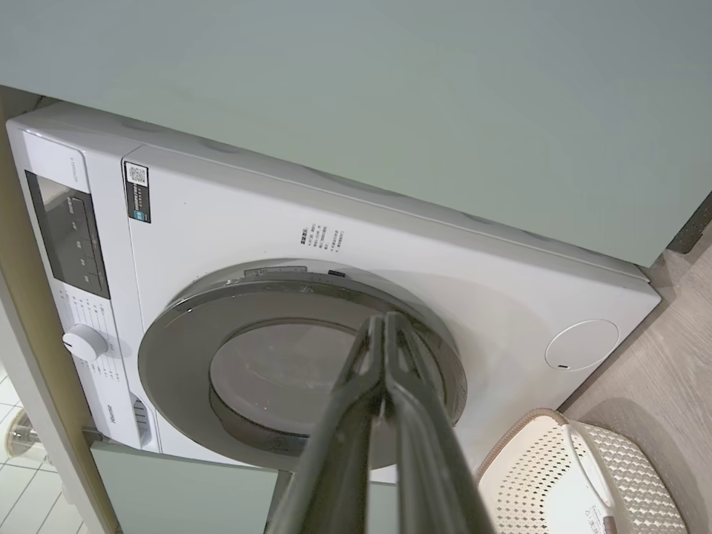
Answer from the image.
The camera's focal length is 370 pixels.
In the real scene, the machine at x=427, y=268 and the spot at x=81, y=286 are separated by 0.461 m, point to point.
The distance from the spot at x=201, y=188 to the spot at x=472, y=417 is 0.564 m.
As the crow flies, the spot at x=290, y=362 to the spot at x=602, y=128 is 0.520 m.
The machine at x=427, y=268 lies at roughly 0.442 m from the camera.
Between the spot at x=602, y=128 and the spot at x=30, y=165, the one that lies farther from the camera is the spot at x=30, y=165.
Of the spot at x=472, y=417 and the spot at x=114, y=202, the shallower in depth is the spot at x=114, y=202.
